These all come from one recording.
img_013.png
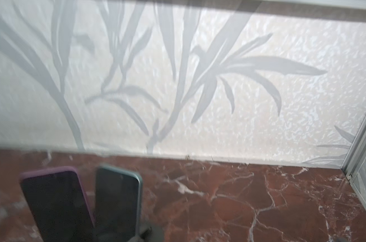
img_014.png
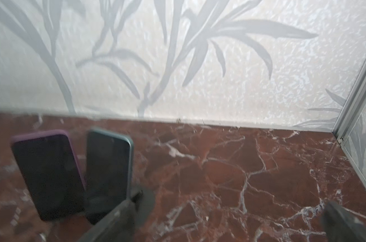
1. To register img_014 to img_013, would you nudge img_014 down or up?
down
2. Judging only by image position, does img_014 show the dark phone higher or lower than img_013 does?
higher
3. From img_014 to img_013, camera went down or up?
up
